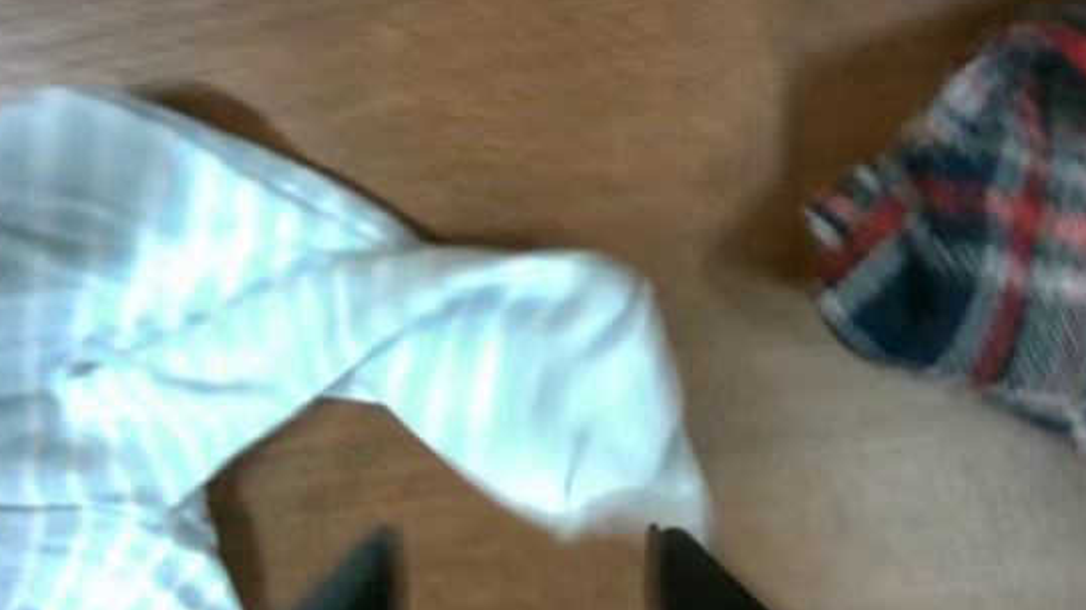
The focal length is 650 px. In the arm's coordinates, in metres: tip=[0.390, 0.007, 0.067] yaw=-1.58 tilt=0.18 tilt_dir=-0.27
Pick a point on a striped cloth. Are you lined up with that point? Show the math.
Striped cloth: pixel (1004, 235)
Going straight down, the gripper lands at: (530, 382)
Error right in the picture ≈ 0.095 m
Error up in the picture ≈ 0.041 m
Picture right, in the arm's axes = (cos(yaw), sin(yaw)) = (cos(-1.58), sin(-1.58)) = (-0.009, -1.000)
Picture up, in the arm's axes = (-sin(yaw), cos(yaw)) = (1.000, -0.009)
Move = error right * picture right + error up * picture up = 0.095 * (-0.009, -1.000) + 0.041 * (1.000, -0.009) = (0.040, -0.095) m
Goal = tip + move = (0.390, 0.007) + (0.040, -0.095) = (0.430, -0.088) m
Length of the move = sqrt(0.040^2 + (-0.095)^2) = 0.103 m
Lined up (within 0.02 m)? 0.103 >= 0.02, so no
